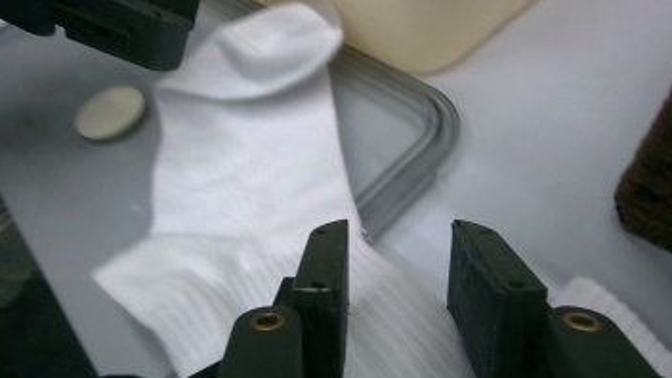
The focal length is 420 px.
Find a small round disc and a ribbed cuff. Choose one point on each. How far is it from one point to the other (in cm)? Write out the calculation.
Small round disc: pixel (109, 113), depth ~ 20.5 cm
Ribbed cuff: pixel (386, 340), depth ~ 11.0 cm
Offset in the image plane ~ 15.9 cm
Depth offset = 20.5 - 11.0 = 9.5 cm
Distance = sqrt(offset in the image plane**2 + depth offset**2) = sqrt(15.9**2 + 9.5**2) = 18.5 cm
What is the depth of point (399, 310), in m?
0.117
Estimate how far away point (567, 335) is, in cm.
6.6
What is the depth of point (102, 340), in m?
0.143
